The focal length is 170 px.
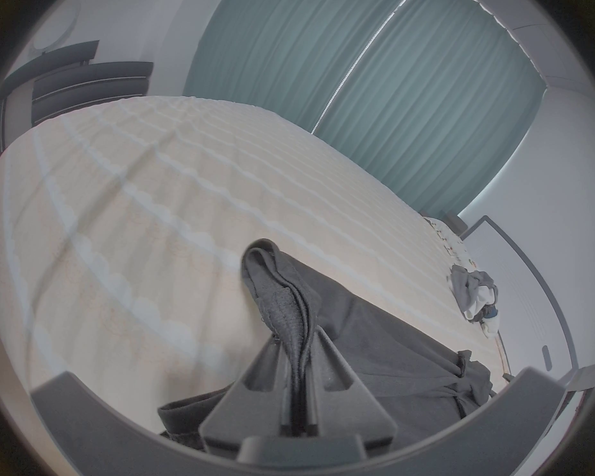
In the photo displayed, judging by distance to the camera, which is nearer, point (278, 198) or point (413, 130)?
point (278, 198)

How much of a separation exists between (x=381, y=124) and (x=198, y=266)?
1.644m

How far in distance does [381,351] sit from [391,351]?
1.9cm

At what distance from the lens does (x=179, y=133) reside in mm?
240

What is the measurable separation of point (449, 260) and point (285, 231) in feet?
3.287

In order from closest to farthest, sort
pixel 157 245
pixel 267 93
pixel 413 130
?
pixel 157 245, pixel 413 130, pixel 267 93

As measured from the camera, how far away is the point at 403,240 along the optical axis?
1.474 ft

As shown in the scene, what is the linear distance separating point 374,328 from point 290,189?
250mm

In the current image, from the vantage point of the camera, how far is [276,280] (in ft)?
0.360

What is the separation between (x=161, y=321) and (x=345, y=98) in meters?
1.682

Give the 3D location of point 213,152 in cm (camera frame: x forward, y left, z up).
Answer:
(25.2, 14.6, 14.9)

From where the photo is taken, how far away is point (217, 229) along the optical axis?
6.26 inches

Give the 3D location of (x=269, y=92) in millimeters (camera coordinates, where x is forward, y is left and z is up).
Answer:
(1225, 255, 1333)

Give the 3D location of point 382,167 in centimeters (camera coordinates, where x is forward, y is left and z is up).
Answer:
(136.9, -77.8, 64.8)

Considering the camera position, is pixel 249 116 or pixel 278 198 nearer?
pixel 278 198

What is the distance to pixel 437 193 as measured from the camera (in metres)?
1.330

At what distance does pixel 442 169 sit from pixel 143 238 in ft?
6.399

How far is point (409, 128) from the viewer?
3.647ft

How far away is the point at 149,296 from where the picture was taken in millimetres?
90

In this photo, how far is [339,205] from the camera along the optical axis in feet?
1.174

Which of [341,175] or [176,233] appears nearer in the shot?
[176,233]

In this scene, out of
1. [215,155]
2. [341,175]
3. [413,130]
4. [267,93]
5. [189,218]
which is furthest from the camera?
[267,93]

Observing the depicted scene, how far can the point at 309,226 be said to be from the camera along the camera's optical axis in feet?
0.791
